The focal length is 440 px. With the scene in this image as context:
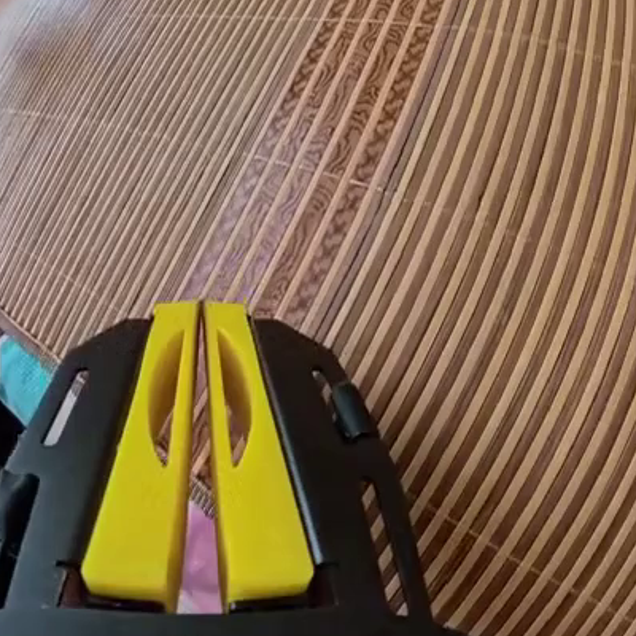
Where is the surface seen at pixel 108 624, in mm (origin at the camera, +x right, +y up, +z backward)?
(-23, -38, -43)

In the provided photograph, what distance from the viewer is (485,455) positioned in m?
0.14

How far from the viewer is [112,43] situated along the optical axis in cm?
25.7

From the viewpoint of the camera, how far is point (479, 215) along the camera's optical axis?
0.15 metres

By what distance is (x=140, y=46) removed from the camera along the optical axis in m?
0.24

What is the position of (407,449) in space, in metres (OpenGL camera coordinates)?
(0.031, -0.042, -0.146)

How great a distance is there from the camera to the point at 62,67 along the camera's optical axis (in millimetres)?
276

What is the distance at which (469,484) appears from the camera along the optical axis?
0.450ft

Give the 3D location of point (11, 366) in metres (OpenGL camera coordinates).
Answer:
(-0.192, -0.032, -0.236)

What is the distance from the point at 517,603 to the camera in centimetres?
12.2

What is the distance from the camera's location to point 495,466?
0.14m

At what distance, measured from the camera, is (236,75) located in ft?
0.69
